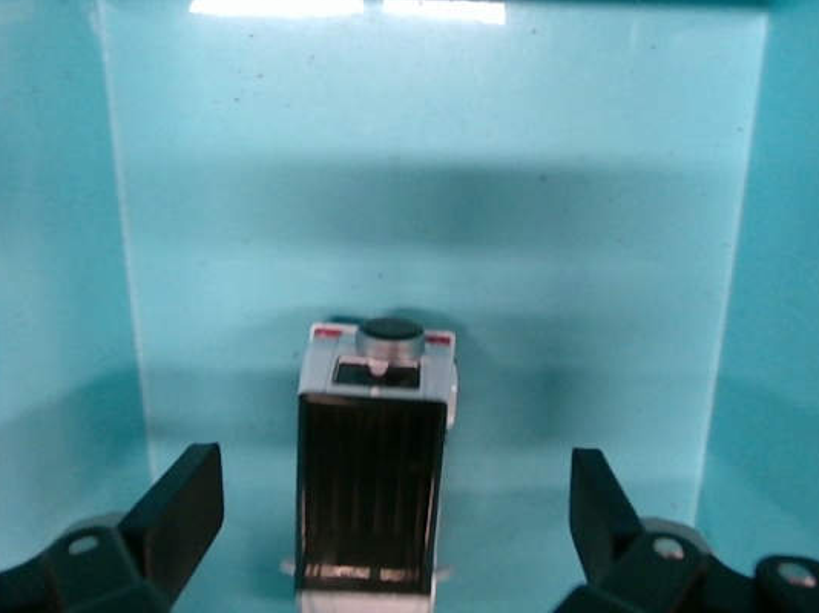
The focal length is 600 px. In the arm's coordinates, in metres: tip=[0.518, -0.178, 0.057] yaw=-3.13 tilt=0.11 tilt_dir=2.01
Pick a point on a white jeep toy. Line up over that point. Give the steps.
White jeep toy: pixel (373, 466)
Spot straight below the gripper: (401, 449)
Offset right in the picture ≈ -0.008 m
Offset up in the picture ≈ -0.005 m
Picture right, in the arm's axes = (cos(yaw), sin(yaw)) = (cos(-3.13), sin(-3.13)) = (-1.000, -0.012)
Picture up, in the arm's axes = (-sin(yaw), cos(yaw)) = (0.012, -1.000)
Move = offset right * picture right + offset up * picture up = -0.008 * (-1.000, -0.012) + (-0.005) * (0.012, -1.000) = (0.008, 0.005) m
New position = tip + move = (0.518, -0.178) + (0.008, 0.005) = (0.526, -0.173) m
Length of the move = sqrt(0.008^2 + 0.005^2) = 0.009 m
Already lined up (within 0.02 m)? 0.009 < 0.02, so yes
